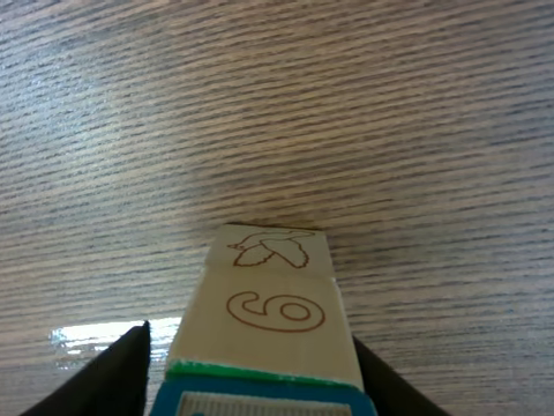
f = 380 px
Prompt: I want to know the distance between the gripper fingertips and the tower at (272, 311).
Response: 22mm

